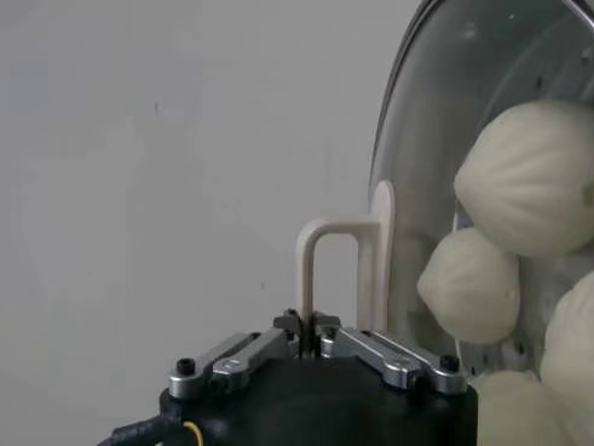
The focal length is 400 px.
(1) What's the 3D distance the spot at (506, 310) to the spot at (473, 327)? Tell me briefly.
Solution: roughly 22 millimeters
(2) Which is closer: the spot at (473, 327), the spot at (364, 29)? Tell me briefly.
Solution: Going with the spot at (473, 327).
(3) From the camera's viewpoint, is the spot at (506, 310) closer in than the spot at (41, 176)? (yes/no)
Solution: yes
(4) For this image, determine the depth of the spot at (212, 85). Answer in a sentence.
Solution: I'd estimate 489 millimeters.
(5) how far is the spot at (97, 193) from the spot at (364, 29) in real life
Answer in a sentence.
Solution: The distance is about 391 millimeters.
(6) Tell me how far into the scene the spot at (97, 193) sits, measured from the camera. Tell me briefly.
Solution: Somewhere near 494 millimeters.
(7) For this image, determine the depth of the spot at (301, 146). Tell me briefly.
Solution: Maybe 496 millimeters.
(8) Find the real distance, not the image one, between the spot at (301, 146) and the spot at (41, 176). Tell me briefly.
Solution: Around 333 millimeters, point to point.
